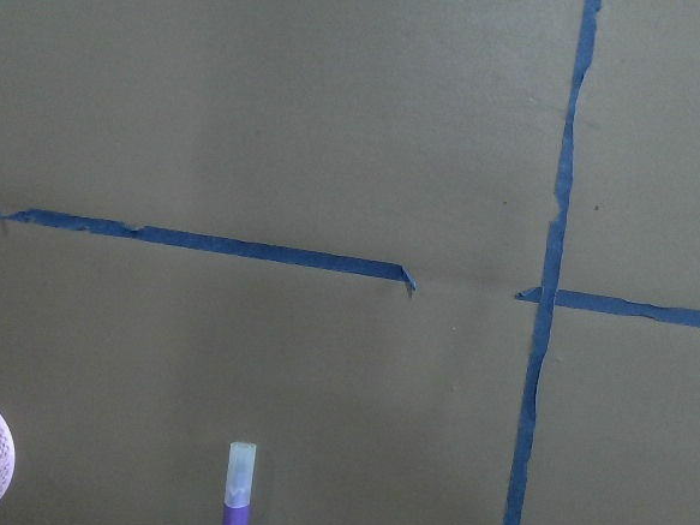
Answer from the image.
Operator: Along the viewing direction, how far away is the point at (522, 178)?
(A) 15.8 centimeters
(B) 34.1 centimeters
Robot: B
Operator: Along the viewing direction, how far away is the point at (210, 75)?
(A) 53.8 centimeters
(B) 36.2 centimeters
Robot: B
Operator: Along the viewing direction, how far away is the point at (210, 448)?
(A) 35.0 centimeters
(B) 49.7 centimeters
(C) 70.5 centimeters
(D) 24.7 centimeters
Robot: A
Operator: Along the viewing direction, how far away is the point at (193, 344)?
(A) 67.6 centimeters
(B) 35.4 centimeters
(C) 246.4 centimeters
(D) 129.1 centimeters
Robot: B
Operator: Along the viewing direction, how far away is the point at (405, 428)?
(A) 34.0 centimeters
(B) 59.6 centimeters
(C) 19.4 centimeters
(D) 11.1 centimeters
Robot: A
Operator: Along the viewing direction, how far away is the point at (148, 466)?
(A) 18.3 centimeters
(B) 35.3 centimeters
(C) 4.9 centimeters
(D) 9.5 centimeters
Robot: B
